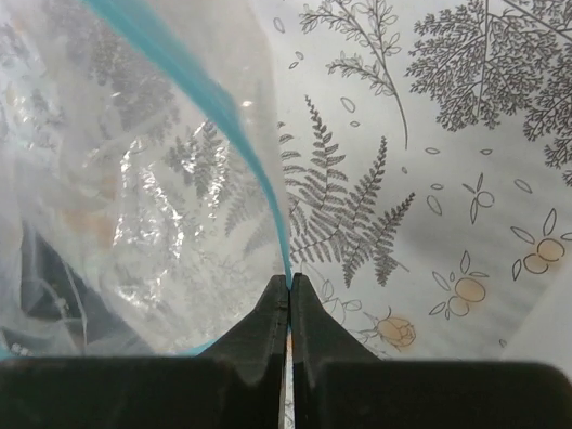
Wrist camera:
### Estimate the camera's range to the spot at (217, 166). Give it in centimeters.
24.8 cm

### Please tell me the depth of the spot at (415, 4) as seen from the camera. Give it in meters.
0.170 m

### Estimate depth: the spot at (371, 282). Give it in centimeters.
21.1 cm

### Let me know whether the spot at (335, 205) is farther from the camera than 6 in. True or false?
true

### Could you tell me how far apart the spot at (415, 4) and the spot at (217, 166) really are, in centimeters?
13.2 cm

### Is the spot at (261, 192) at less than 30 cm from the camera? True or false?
true

